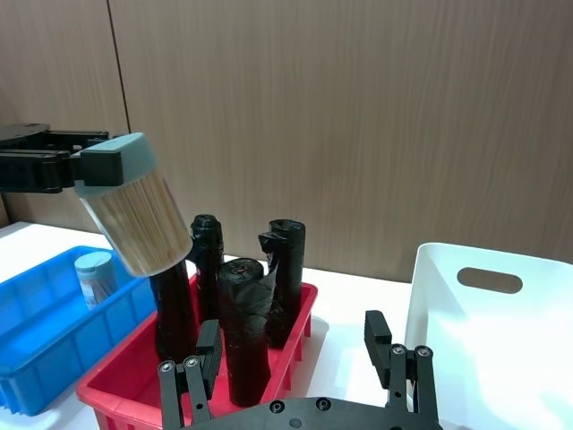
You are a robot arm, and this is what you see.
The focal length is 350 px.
Of the spot at (x=341, y=202) and the spot at (x=486, y=167), the more distant from the viewpoint is the spot at (x=341, y=202).
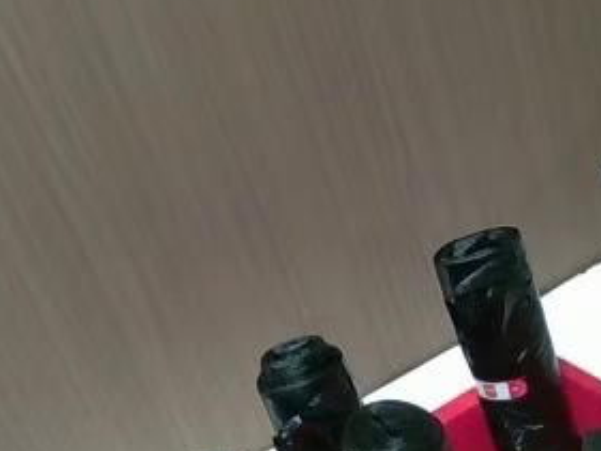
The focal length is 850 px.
Of the spot at (x=351, y=48) and the spot at (x=503, y=411), the more distant from the viewpoint is the spot at (x=351, y=48).
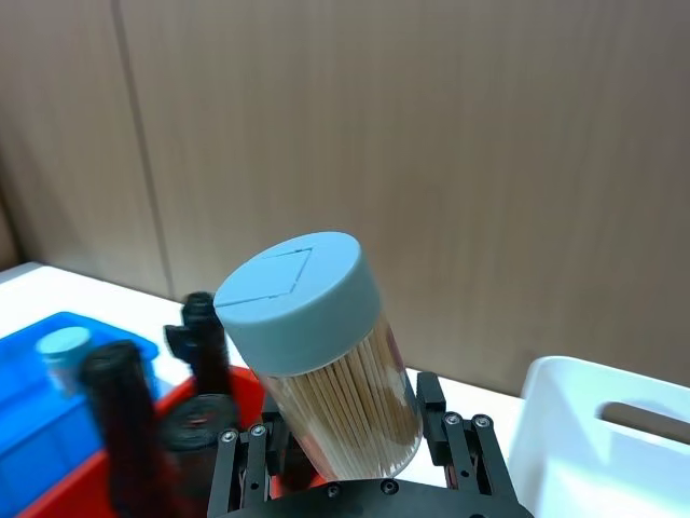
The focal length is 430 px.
Of the spot at (x=109, y=475) and the spot at (x=290, y=419), the more distant from the viewpoint is the spot at (x=109, y=475).
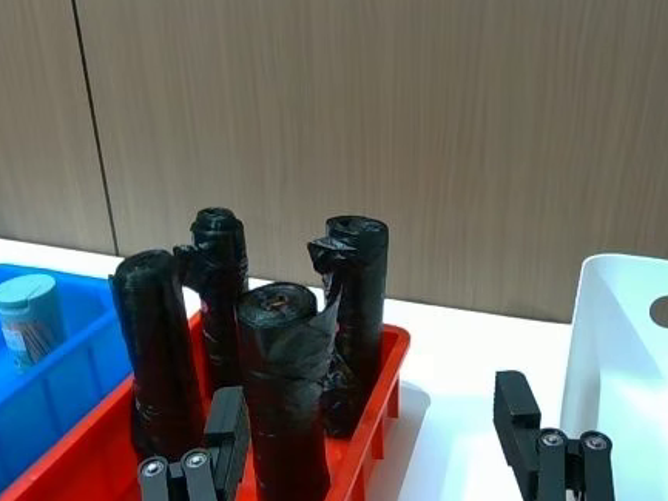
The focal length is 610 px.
Of the spot at (x=17, y=178) and the spot at (x=315, y=76), the more distant from the viewpoint is the spot at (x=17, y=178).
